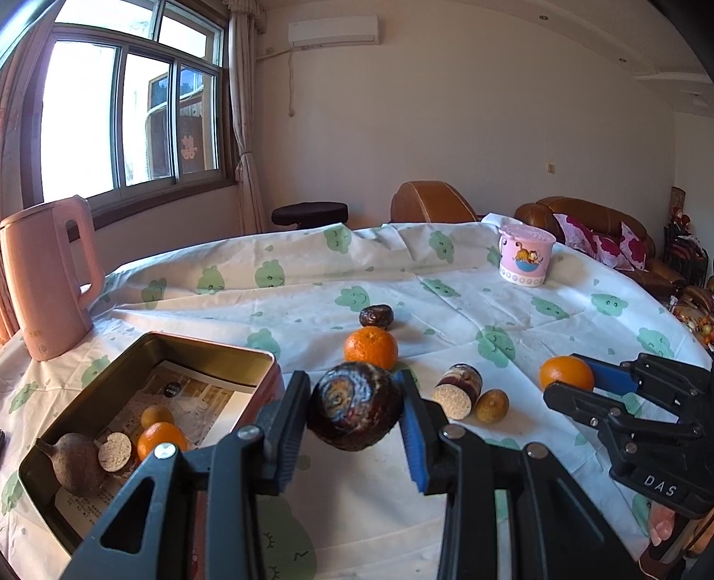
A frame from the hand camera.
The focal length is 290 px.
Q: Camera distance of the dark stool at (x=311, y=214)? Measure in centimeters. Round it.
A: About 199 cm
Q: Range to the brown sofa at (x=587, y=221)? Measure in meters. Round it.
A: About 1.99 m
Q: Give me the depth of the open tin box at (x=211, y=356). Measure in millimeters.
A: About 212 mm
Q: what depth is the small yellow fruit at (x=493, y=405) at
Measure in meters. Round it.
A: About 0.17 m
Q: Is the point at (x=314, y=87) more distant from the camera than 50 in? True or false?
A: True
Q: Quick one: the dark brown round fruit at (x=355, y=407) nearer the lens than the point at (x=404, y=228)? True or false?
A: True
